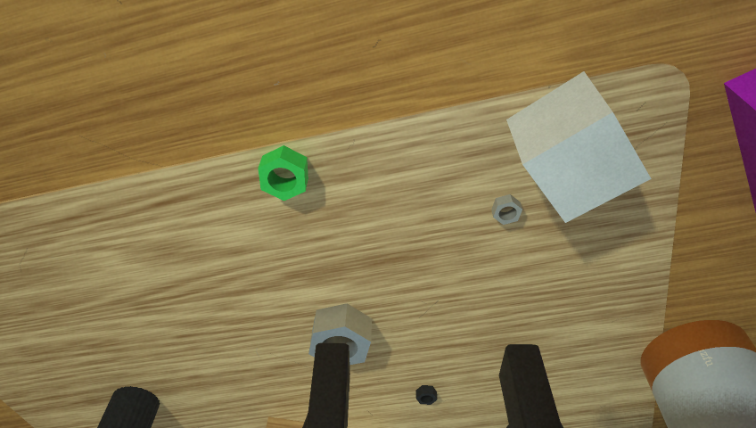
**Question:** Where is the nut @ 507,215 left-right relative to the gripper fingers, and how far?
1) 0.040 meters right
2) 0.040 meters left
**Answer:** 1

**Question:** how far is the hand from the nut @ 345,326 at the finger tips
1) 0.048 meters
2) 0.030 meters
3) 0.126 meters
4) 0.078 meters
**Answer:** 3

**Question:** Left or right: where is the cube @ 576,148 relative to the jaws?
1) right
2) left
**Answer:** 1

